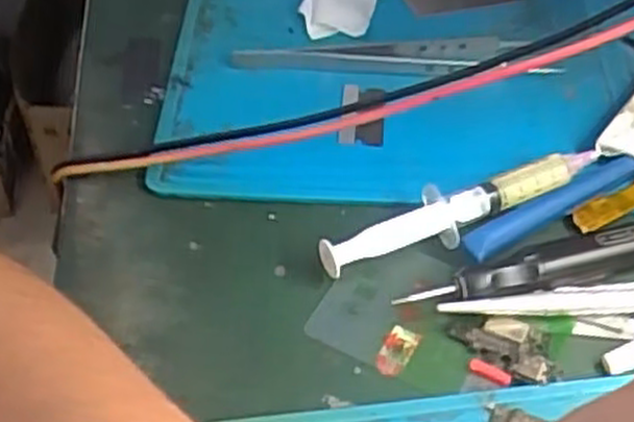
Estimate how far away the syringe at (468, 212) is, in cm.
33.0
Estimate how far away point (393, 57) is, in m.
0.386
